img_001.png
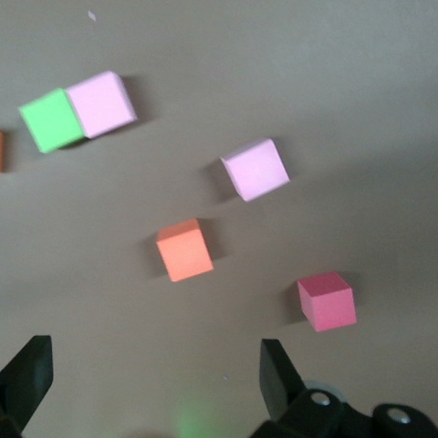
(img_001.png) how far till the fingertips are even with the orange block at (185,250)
about 319 mm
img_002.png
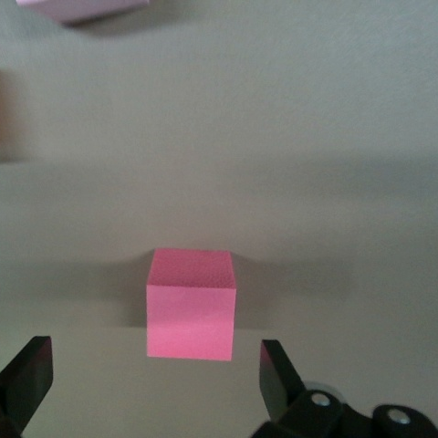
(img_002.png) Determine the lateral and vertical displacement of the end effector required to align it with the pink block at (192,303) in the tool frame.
right by 19 mm; up by 3 mm
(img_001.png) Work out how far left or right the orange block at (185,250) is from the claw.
right by 19 mm
